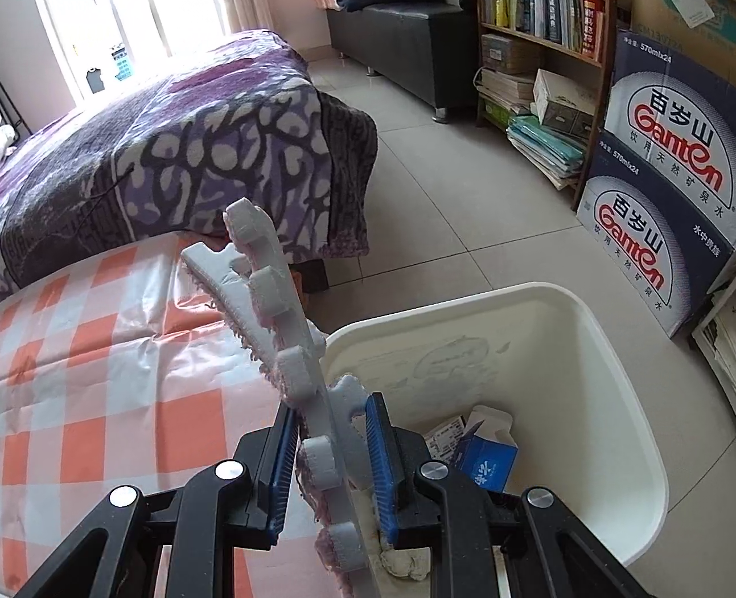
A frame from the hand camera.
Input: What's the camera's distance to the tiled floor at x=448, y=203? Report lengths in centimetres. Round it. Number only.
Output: 76
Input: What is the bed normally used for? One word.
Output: Sleeping
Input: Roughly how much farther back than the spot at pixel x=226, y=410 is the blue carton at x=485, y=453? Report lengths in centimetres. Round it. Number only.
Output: 12
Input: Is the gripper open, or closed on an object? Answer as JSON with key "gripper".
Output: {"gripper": "closed"}
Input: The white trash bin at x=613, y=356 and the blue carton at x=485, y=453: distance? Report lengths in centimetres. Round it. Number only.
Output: 18
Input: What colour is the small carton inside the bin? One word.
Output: Blue
